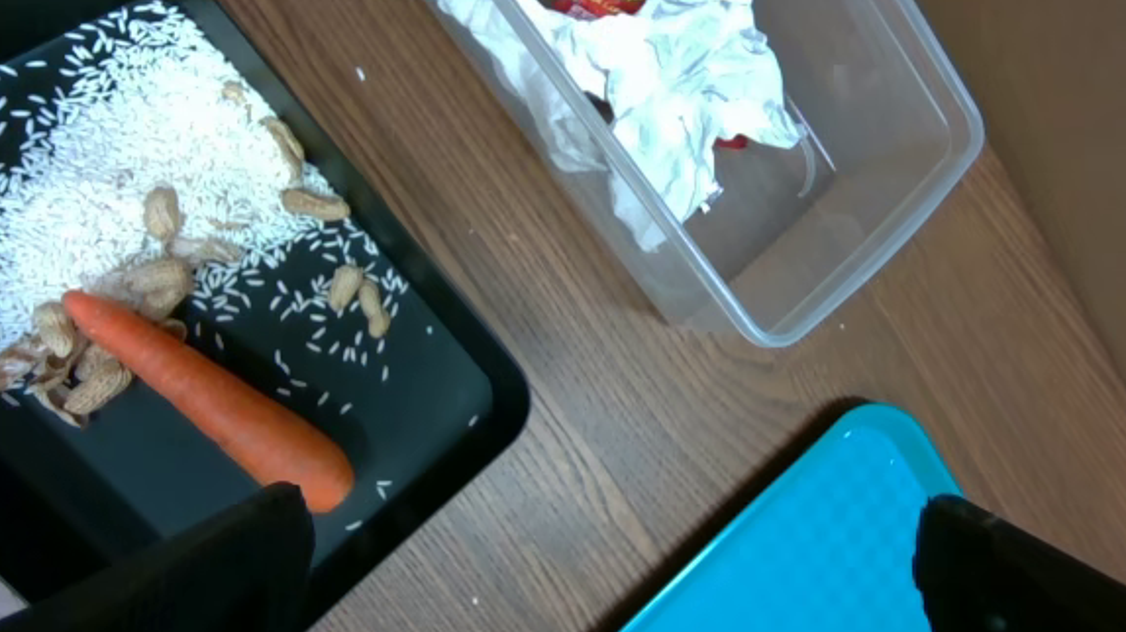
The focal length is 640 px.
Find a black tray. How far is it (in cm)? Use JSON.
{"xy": [97, 489], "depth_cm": 26.3}
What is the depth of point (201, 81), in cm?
28.8
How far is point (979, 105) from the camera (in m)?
0.472
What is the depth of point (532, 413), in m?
0.334
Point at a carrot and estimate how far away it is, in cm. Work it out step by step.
Pixel: (275, 446)
Edge pixels: (66, 307), (346, 495)
Span in the image = √((346 − 66)² + (495 − 307)²) = 337 px
Real span ≈ 13.5 cm
Distance = focal length × real span / span in the image = 640 × 13.5 / 337 = 25.6 cm
